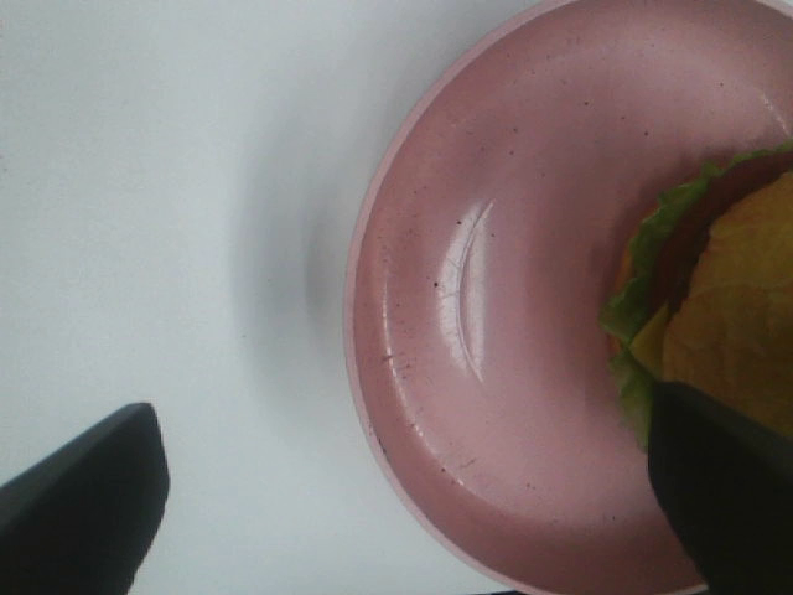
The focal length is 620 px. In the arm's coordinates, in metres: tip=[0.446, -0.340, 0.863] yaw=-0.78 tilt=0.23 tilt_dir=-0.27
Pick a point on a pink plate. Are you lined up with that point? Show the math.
Pink plate: at (518, 176)
Going straight down, the gripper lands at: (348, 321)
Error right in the picture ≈ 0.060 m
Error up in the picture ≈ 0.047 m
Picture right, in the arm's axes = (cos(yaw), sin(yaw)) = (cos(-0.78), sin(-0.78)) = (0.711, -0.703)
Picture up, in the arm's axes = (-sin(yaw), cos(yaw)) = (0.703, 0.711)
Move = error right × picture right + error up × picture up = 0.060 × (0.711, -0.703) + 0.047 × (0.703, 0.711) = (0.076, -0.009) m
Goal = tip + move = (0.446, -0.340) + (0.076, -0.009) = (0.522, -0.349) m
Distance to move = √(0.076² + (-0.009)²) = 0.077 m
Lined up (within 0.02 m)? 0.077 ≥ 0.02, so no
